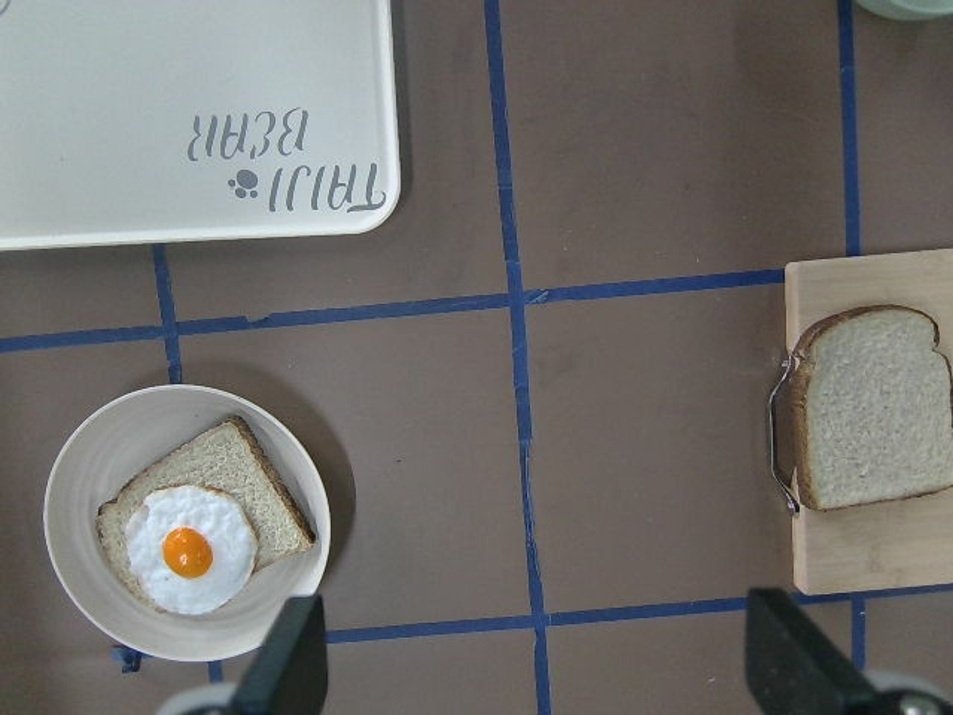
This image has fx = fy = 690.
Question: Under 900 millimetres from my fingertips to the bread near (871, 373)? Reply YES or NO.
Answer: YES

